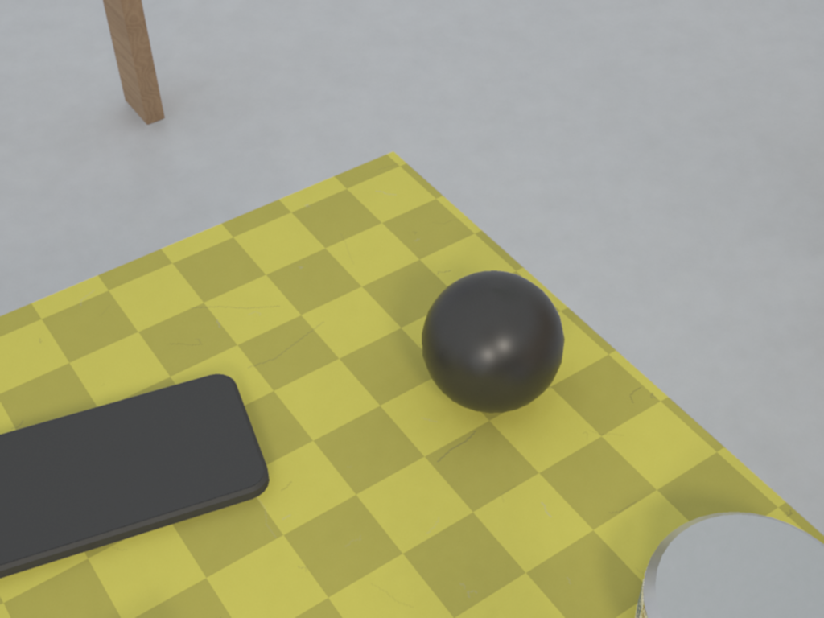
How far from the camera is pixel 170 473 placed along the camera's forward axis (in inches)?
19.99

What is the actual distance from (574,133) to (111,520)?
1619mm

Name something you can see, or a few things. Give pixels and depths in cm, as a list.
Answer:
- ball [492,341]: 49.6 cm

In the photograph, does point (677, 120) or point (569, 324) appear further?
point (677, 120)

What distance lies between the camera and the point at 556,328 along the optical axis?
20.14 inches

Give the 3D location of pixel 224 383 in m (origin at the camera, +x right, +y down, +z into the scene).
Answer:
(-0.090, 0.036, 0.546)

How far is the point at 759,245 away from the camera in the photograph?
5.855 ft

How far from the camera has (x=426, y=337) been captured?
51.8 cm

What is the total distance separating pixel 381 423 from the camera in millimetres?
538

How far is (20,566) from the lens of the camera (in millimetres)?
478

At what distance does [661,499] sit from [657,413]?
0.165 ft

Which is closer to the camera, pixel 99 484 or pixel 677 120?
pixel 99 484

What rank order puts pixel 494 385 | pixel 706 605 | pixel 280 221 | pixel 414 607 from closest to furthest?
pixel 706 605, pixel 414 607, pixel 494 385, pixel 280 221

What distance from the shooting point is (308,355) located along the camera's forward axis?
0.570 m

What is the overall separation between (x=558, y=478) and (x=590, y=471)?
15 millimetres

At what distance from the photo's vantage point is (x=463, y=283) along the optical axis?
20.30 inches

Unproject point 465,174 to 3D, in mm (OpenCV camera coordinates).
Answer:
(91, -229, 1921)

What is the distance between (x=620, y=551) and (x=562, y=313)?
0.477 feet
